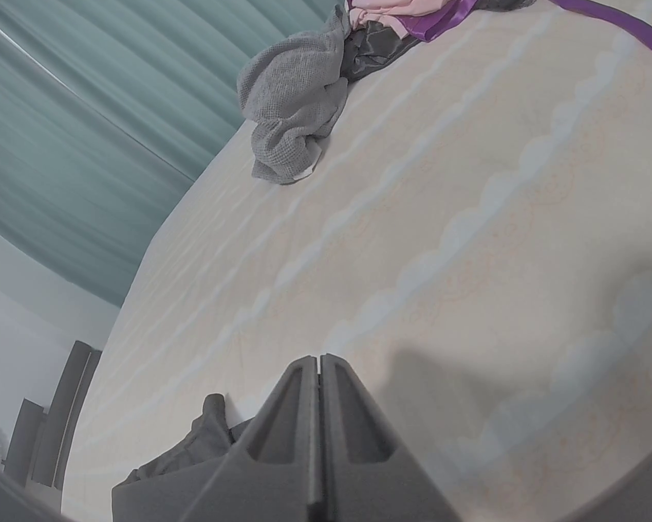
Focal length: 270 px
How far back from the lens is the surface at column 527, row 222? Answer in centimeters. 9.7 centimeters.
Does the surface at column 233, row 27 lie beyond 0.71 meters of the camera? Yes.
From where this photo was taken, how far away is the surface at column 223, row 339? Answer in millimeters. 225 millimeters.
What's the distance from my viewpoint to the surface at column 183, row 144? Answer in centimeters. 135.1 centimeters.
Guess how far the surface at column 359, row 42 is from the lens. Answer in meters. 0.295 meters.
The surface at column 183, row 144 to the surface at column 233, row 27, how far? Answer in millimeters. 723 millimeters.
